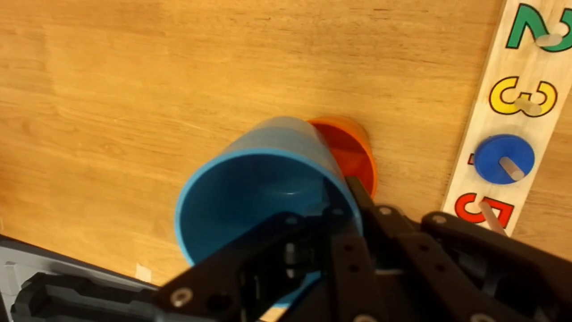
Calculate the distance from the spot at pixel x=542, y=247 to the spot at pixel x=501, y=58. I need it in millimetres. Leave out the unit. 160
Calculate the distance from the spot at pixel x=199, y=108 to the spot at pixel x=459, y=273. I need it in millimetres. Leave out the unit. 292
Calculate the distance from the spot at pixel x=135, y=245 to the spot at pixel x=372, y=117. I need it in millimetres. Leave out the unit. 336
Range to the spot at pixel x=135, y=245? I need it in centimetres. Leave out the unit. 42.3
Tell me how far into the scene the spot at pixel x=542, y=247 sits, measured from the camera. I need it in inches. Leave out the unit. 10.6
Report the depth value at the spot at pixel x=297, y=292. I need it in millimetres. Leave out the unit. 121
